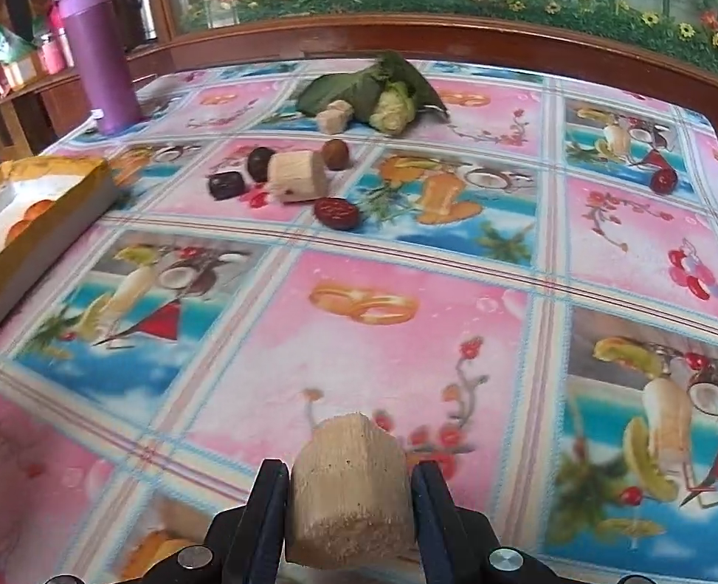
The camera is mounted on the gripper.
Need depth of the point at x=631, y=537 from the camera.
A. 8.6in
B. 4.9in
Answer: B
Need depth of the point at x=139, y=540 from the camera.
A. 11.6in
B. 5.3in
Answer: B
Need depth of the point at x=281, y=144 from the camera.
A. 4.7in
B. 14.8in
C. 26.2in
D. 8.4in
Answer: B
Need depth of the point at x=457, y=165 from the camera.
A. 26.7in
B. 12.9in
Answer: B
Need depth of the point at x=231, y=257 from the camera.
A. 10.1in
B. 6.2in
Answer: A
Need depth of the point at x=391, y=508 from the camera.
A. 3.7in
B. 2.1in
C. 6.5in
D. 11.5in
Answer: A
